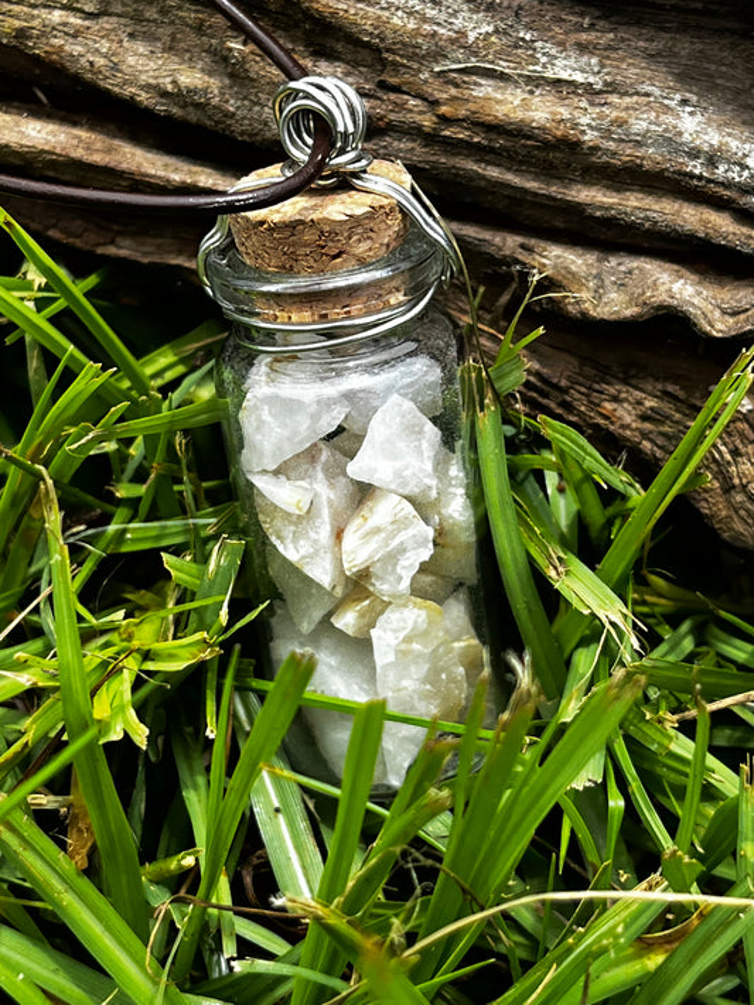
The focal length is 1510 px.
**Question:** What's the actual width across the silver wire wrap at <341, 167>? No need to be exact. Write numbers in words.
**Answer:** one inch

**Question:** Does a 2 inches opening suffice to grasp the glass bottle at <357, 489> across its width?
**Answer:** yes

